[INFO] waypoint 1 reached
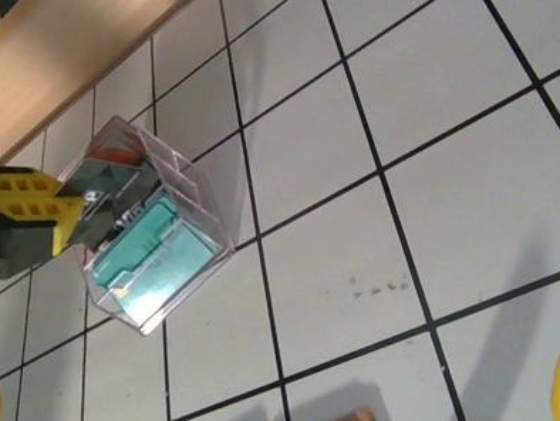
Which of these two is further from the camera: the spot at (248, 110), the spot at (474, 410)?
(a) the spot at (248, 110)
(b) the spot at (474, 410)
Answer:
(a)
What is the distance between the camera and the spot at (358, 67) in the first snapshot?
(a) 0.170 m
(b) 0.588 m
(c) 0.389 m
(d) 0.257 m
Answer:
(c)
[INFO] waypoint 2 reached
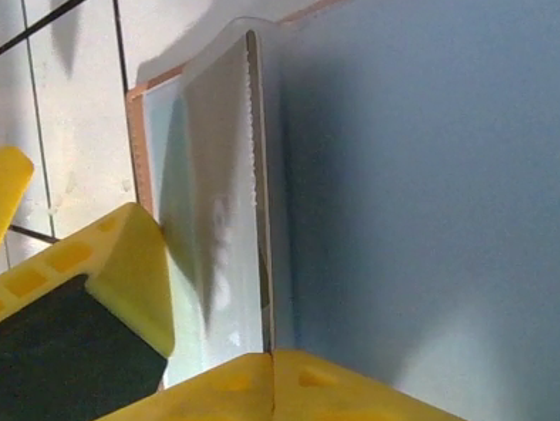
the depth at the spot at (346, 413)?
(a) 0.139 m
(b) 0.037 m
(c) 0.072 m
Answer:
(c)
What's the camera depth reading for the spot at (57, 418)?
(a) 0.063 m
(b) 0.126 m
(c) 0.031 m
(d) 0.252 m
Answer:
(b)
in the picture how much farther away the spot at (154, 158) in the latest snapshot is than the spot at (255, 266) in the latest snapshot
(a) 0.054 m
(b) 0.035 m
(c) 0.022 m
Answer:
(a)
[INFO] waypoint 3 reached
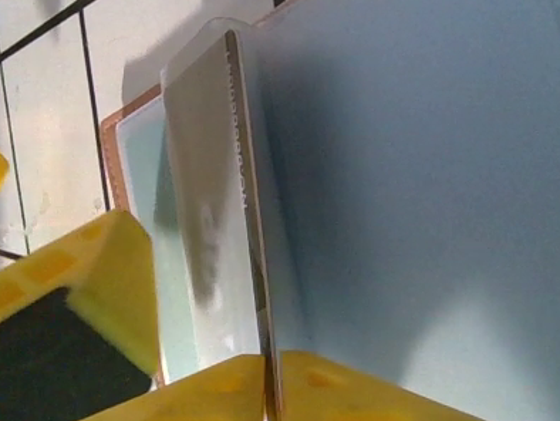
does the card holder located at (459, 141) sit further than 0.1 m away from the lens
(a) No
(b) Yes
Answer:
(a)
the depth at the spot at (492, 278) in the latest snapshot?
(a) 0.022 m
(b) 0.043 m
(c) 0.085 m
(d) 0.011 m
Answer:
(c)
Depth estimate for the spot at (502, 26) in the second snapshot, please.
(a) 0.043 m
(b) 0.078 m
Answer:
(b)
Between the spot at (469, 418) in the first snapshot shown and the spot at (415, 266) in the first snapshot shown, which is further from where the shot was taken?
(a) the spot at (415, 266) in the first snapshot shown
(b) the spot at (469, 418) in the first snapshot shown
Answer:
(a)
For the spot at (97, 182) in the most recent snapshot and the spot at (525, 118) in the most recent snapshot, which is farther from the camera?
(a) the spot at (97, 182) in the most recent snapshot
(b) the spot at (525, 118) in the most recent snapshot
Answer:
(a)
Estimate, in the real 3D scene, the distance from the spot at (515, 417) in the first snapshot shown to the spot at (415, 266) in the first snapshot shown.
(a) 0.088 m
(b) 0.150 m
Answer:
(a)
